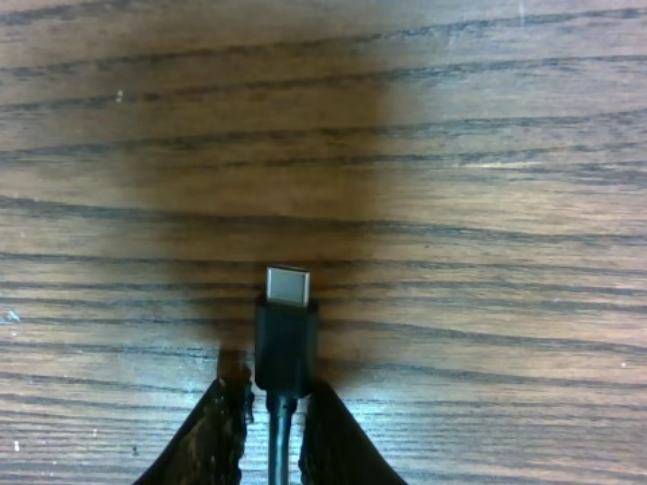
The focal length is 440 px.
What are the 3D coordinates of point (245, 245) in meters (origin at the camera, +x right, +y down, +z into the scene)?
(-0.015, 0.001, 0.084)

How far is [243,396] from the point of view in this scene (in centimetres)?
9.0

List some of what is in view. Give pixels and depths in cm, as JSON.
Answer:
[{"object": "thin black charger", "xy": [285, 342], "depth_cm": 8.6}]

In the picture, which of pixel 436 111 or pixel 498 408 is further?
pixel 498 408

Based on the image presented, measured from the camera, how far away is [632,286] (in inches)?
3.64

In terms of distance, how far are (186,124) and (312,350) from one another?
0.050 m

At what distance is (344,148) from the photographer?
79mm

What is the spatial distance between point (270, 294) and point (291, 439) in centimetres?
3.9

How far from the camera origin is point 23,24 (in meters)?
0.068

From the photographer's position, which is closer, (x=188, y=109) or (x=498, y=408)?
(x=188, y=109)

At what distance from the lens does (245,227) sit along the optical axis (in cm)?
8.3

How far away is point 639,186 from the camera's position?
8.5 centimetres

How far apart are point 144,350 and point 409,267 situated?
58mm

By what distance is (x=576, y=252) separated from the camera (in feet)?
0.292

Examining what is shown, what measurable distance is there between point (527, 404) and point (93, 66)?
0.366ft

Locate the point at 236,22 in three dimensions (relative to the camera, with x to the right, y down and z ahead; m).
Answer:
(-0.014, -0.036, 0.071)

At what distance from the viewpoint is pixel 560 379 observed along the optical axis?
3.92 inches
